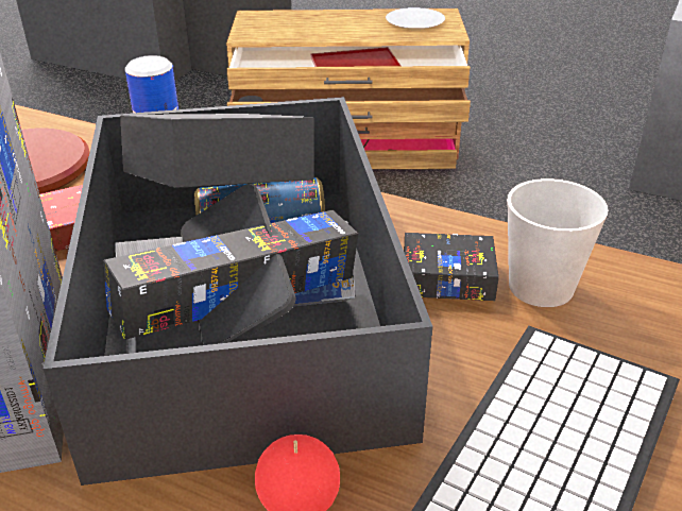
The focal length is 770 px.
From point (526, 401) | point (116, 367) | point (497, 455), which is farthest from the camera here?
point (526, 401)

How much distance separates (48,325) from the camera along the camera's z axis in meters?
0.609

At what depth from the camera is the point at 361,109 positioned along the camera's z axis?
2.387m

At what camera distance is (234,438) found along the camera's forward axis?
562 mm

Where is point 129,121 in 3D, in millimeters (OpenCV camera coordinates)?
(-199, -125, 720)

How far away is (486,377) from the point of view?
2.152 feet

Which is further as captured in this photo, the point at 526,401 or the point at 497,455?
the point at 526,401

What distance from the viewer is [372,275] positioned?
724 mm

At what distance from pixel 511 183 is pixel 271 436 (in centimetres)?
219.0

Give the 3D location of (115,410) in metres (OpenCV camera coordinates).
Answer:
(-0.156, 0.107, 0.527)

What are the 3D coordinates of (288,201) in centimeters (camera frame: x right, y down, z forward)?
(-5.5, -5.6, 80.0)

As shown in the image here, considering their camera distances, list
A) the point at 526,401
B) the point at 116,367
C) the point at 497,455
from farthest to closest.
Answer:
the point at 526,401 > the point at 497,455 > the point at 116,367

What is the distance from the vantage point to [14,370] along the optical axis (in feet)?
1.715

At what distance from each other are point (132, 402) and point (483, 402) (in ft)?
0.896

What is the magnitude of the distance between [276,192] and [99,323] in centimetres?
23.3

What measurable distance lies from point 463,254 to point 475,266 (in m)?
0.021

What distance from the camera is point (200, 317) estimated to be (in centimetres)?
57.4

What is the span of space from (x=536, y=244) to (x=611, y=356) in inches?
4.49

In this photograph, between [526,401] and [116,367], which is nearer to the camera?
[116,367]

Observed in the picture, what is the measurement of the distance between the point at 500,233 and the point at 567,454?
315 mm

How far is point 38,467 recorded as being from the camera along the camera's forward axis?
0.579 metres

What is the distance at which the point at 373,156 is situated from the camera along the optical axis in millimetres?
2656
